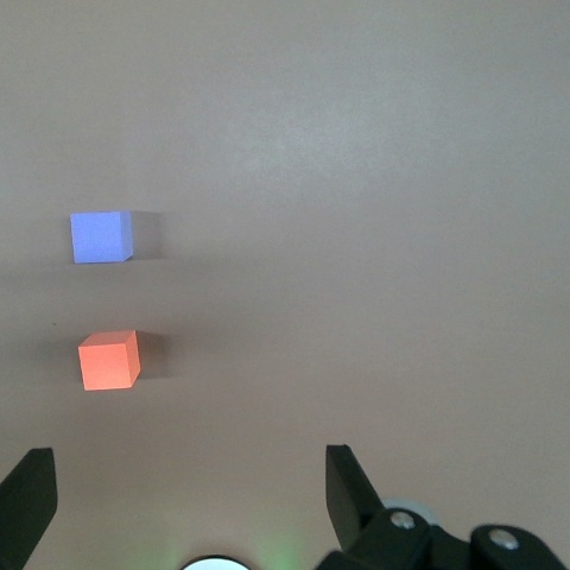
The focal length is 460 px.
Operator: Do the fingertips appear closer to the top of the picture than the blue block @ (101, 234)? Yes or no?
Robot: No.
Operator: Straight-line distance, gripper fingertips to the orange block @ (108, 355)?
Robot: My estimate: 44.7 centimeters.
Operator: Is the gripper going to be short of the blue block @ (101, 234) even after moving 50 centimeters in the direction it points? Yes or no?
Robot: No.
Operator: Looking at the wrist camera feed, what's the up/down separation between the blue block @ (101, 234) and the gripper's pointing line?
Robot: Shift 7.7 centimeters up to line up.
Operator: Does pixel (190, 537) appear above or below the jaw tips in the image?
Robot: Pixel (190, 537) appears below the jaw tips in the image.
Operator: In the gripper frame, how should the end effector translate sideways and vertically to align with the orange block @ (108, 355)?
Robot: It's 13.0 centimeters left and 7.8 centimeters down.
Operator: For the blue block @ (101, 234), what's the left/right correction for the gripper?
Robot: It comes to 13.0 centimeters left.
